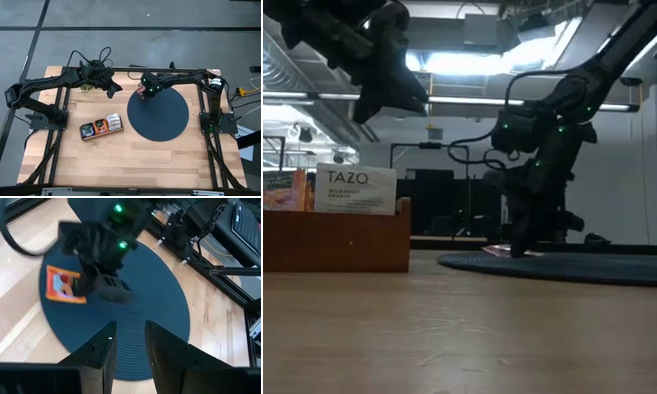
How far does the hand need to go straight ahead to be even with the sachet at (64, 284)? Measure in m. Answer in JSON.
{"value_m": 0.226}

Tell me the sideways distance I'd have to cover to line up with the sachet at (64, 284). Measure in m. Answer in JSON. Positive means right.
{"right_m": -0.098}

